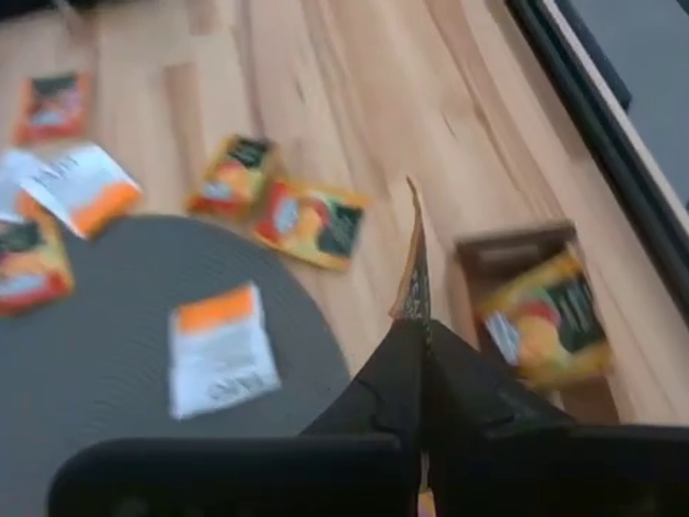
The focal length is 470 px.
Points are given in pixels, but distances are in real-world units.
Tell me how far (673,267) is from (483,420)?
294 millimetres

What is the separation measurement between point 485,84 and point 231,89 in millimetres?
224

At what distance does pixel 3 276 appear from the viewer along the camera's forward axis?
1.201 ft

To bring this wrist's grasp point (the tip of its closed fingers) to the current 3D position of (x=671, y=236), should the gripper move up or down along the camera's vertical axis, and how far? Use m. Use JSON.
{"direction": "up", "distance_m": 0.034}

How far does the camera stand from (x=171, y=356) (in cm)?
32.8

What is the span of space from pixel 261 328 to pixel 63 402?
0.146m

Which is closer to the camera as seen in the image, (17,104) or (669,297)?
(669,297)

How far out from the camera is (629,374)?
0.277 m

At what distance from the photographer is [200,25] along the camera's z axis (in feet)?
1.531

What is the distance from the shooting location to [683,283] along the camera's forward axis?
27.8cm

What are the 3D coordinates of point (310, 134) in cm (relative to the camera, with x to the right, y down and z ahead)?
(-2.7, -10.4, 39.1)

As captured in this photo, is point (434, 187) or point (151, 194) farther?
point (151, 194)

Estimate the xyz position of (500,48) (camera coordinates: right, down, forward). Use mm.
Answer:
(136, -184, 397)

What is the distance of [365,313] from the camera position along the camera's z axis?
1.053ft

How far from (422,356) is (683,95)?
1.633 m

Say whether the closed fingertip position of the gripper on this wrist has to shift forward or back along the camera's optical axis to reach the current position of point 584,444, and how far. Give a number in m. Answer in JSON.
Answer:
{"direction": "back", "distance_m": 0.071}

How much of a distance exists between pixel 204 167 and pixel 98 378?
0.590 ft

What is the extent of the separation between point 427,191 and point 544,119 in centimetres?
11.4

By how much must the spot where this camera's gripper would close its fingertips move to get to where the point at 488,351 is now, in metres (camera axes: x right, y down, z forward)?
(0.068, 0.035, 0.160)

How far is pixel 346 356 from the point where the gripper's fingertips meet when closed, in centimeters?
20.9

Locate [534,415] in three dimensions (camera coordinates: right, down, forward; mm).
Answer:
(26, 21, 61)

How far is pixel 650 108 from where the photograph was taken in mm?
1292

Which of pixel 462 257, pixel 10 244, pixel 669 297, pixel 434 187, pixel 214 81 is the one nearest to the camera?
pixel 462 257

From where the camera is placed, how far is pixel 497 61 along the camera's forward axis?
0.392 meters

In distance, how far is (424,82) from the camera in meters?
0.395

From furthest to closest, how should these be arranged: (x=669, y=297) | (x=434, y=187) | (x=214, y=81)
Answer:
(x=214, y=81), (x=434, y=187), (x=669, y=297)

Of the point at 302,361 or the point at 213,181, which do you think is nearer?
the point at 302,361
